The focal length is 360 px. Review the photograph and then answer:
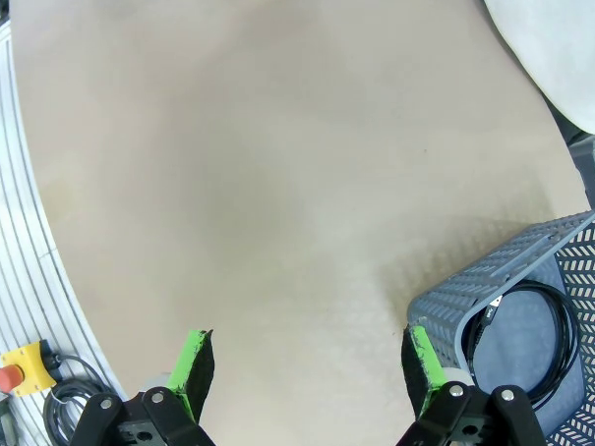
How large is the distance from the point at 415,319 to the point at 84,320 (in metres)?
0.451

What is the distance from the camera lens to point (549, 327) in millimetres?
335

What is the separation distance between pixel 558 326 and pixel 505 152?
0.724 feet

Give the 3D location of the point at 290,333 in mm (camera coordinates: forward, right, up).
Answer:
(326, -7, -105)

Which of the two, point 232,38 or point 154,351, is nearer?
point 154,351

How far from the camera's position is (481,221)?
0.343m

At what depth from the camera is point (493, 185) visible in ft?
1.137

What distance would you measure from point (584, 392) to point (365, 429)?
0.325 meters

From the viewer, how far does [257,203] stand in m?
0.333

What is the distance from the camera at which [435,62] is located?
1.160ft

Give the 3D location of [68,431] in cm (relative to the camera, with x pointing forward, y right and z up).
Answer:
(42.9, -38.6, -34.3)

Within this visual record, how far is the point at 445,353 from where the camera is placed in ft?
0.801

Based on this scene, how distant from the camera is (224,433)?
1.032 ft

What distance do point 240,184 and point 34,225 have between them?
0.381m

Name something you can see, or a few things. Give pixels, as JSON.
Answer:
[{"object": "coiled cable", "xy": [565, 311]}]

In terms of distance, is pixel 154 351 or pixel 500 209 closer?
pixel 154 351

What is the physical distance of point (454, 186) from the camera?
34.4 centimetres
